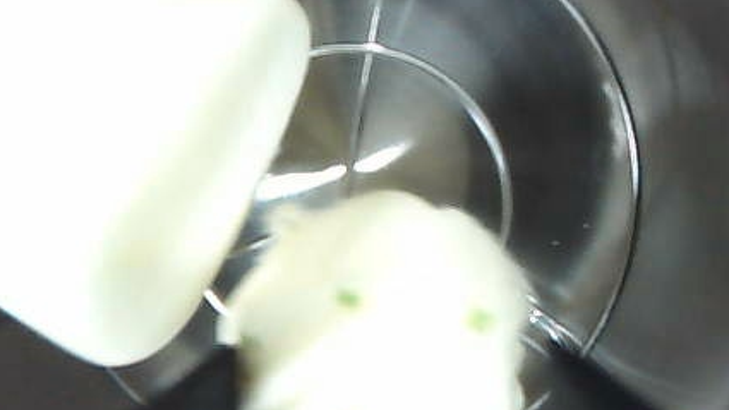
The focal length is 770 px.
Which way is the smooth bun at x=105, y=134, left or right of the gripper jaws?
left
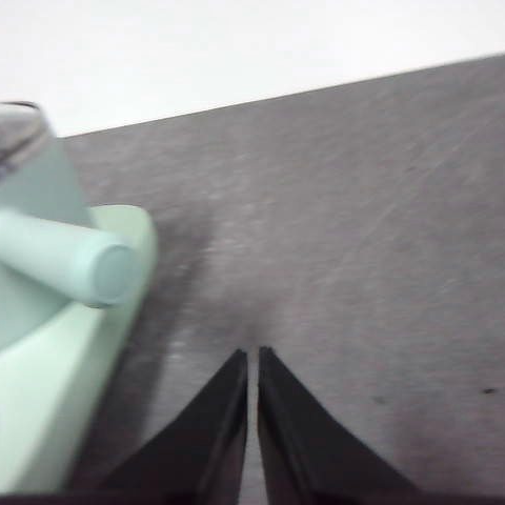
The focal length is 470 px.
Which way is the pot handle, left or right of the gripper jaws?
left
